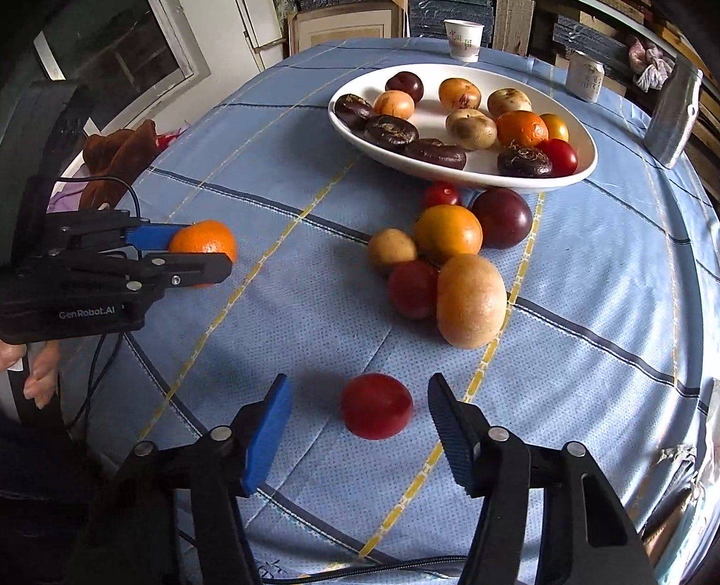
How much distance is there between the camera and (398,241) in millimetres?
153

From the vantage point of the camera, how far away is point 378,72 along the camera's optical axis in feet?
0.846

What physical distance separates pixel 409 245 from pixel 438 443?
106mm

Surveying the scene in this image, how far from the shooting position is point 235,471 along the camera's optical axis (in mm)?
58

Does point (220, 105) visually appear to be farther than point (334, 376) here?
Yes

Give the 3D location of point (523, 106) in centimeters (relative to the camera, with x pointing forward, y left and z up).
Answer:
(19.1, -15.3, 17.9)

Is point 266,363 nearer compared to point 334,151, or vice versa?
point 266,363

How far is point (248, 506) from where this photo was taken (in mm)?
114

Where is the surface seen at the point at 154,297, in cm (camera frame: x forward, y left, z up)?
(10.7, 9.7, -0.1)

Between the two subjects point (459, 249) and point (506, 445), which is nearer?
point (506, 445)

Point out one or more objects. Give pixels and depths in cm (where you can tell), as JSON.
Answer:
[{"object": "cable", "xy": [360, 570]}, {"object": "red tomato", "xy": [376, 406], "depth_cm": 11.1}]

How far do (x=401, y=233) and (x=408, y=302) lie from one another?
0.042 meters

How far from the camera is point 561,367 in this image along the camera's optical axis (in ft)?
0.415

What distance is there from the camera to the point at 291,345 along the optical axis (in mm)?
158

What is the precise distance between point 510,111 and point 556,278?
147mm

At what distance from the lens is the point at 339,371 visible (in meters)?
0.147

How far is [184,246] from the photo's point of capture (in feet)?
0.492

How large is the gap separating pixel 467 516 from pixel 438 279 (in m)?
0.122
